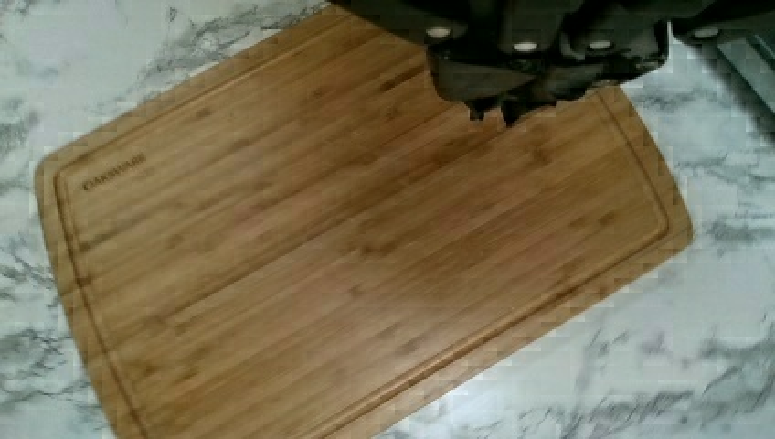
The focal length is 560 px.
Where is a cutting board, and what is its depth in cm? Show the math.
Position in the image: (320, 242)
Opposite edges: (258, 44), (441, 394)
Span in pixels = sqrt((441 - 258)**2 + (394 - 44)**2) = 395 px
Real span ~ 29.4 cm
Distance = focal length * real span / span in pixels = 560 * 29.4 / 395 = 41.7 cm
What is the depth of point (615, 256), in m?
0.39
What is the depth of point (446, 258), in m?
0.39
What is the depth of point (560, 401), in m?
0.38
